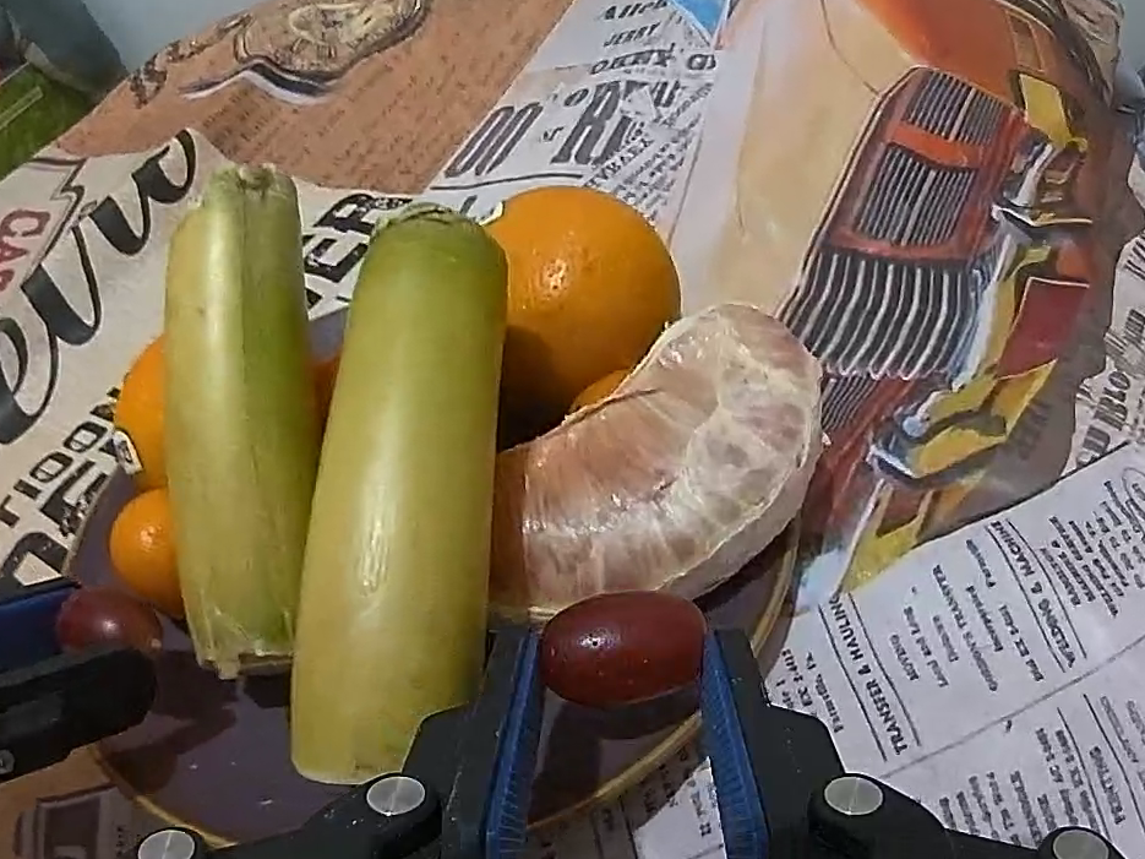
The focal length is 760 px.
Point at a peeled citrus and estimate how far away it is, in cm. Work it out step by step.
Location: (674, 456)
Endpoints: (593, 404), (726, 580)
Size in pixels = √((726 - 593)² + (580 - 404)²) = 221 px
Physical size ≈ 4.5 cm
Distance = focal length · physical size / size in pixels = 760 · 4.5 / 221 = 15.5 cm
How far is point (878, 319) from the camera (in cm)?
22.2
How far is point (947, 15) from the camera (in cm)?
29.9
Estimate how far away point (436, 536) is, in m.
0.125
